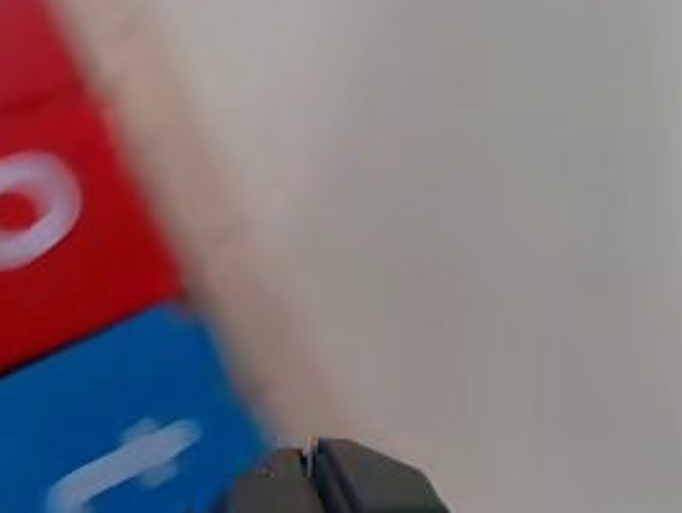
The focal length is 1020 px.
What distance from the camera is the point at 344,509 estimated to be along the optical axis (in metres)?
0.077

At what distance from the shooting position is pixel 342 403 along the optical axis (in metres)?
0.128

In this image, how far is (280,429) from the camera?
0.402 ft

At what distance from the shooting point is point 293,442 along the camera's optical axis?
0.122 m

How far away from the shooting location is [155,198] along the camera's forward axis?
12.9cm

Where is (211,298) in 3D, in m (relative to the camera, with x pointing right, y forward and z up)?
(-0.016, 0.127, -0.005)

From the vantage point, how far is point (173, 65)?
0.147 m

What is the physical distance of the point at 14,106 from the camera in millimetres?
128

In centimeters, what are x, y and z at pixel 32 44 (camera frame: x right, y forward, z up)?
(-4.0, 13.2, 2.7)

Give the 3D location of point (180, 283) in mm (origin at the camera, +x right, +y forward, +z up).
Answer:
(-20, 123, -3)

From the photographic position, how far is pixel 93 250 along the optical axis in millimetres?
121

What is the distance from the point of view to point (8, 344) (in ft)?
0.371
